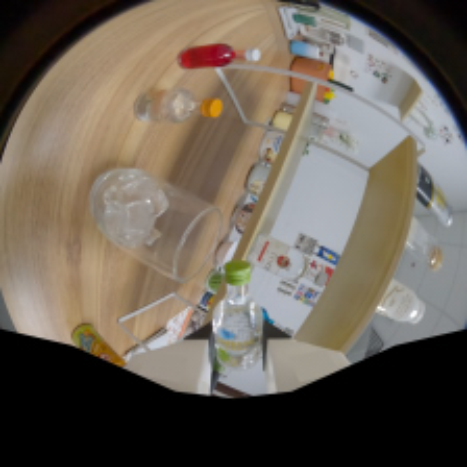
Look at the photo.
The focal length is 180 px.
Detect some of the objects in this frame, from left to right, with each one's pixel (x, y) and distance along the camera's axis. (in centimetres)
1. clear plastic cup: [167, 228], 10.8 cm
2. clear bottle with orange cap: [176, 105], 12.4 cm
3. glass jar: [259, 174], 56.8 cm
4. glass jar: [272, 142], 53.5 cm
5. wooden shelf: [278, 182], 18.3 cm
6. wooden shelf: [367, 265], 19.8 cm

